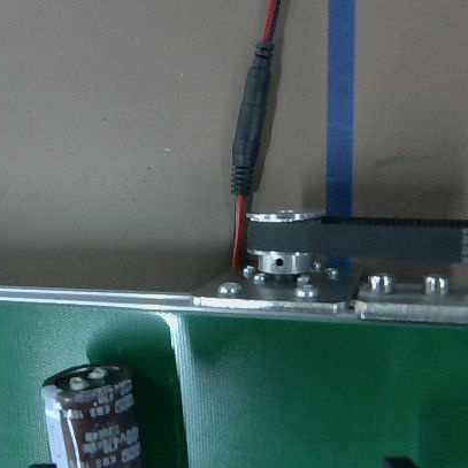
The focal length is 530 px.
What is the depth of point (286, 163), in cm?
21.8
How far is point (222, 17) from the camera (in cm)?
21.8
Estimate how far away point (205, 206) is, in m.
0.234
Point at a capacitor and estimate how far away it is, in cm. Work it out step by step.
Position in the image: (87, 399)
Edge pixels: (53, 461), (141, 449)
Size in pixels = sqrt((141 - 53)^2 + (461 - 449)^2) = 89 px
Actual size ≈ 2.8 cm
Distance from the camera = focal length * actual size / size in pixels = 530 * 2.8 / 89 = 16.7 cm
